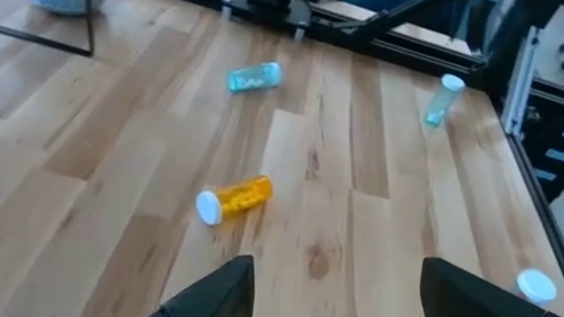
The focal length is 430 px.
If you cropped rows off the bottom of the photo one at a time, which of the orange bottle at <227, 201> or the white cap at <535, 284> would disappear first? The white cap.
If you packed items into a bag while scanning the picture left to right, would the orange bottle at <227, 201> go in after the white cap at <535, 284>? No.
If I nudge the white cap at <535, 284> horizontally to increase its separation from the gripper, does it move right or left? Right.
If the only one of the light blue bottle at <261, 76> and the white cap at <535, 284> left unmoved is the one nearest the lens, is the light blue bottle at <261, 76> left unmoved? No.
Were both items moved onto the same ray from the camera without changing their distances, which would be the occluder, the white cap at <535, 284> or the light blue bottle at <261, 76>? The white cap.
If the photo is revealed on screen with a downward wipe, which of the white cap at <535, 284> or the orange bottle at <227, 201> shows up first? The orange bottle.
